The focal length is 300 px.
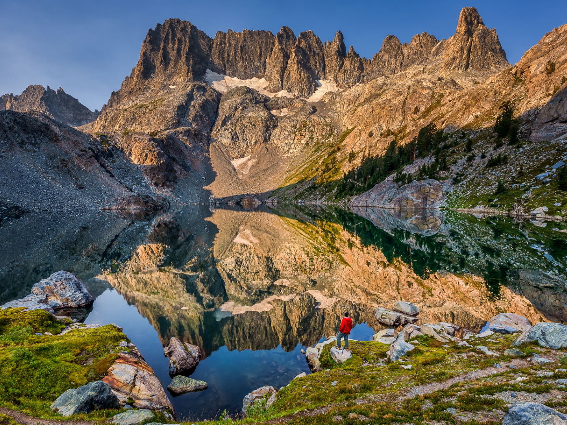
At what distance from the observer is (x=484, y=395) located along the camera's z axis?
9156mm

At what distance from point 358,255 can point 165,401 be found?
31.2 metres

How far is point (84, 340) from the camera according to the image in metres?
15.0

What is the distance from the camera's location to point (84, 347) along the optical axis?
14.4 meters

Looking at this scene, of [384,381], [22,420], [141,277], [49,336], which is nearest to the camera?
[22,420]

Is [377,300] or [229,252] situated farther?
[229,252]

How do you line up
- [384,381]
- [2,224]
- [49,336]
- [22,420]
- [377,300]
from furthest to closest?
1. [2,224]
2. [377,300]
3. [49,336]
4. [384,381]
5. [22,420]

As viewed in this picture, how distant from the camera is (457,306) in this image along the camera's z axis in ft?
76.8

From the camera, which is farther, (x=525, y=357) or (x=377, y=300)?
(x=377, y=300)

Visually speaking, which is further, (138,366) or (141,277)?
(141,277)

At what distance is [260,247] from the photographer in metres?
49.0

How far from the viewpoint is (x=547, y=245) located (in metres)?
37.2

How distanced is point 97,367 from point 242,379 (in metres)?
6.80

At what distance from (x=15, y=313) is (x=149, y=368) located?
34.2 feet

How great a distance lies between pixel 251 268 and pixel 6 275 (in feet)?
82.8

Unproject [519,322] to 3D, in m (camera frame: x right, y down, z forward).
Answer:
(15.46, 7.26, 19.34)

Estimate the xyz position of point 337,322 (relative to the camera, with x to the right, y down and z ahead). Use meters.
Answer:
(4.10, 8.39, 22.69)

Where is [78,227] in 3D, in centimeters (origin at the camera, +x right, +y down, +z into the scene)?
(-5042, 373, 7492)

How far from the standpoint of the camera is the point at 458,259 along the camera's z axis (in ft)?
113

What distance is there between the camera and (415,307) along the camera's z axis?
2328cm

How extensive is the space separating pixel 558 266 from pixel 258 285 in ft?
96.7

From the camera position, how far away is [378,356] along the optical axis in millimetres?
15735

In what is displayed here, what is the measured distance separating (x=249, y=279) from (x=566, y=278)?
95.4 feet
